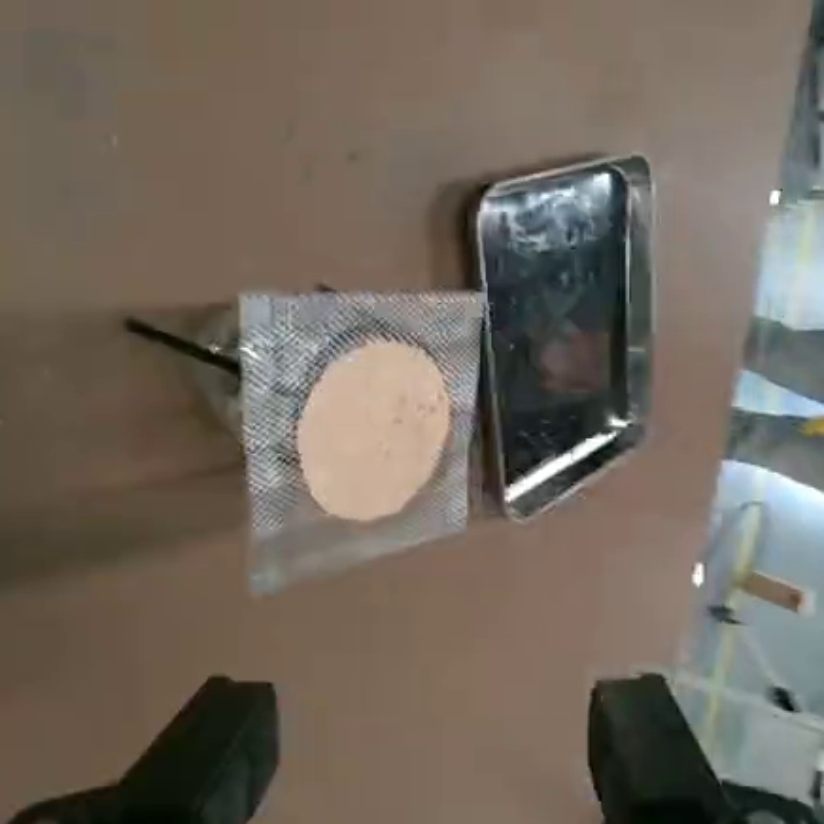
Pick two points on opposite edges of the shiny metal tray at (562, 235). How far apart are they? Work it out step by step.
Real span ≈ 26.6 cm
Opposite edges: (562, 168), (577, 487)
Span in the image = sqrt((577 - 562)^2 + (487 - 168)^2) = 319 px
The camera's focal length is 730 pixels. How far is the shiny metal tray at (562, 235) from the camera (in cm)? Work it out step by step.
Depth = focal length * real span / span in the image = 730 * 26.6 / 319 = 60.9 cm
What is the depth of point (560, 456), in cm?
64.1
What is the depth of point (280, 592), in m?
0.469
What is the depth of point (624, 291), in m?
0.645
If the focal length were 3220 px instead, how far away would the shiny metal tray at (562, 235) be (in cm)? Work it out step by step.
Depth = focal length * real span / span in the image = 3220 * 26.6 / 319 = 268.5 cm
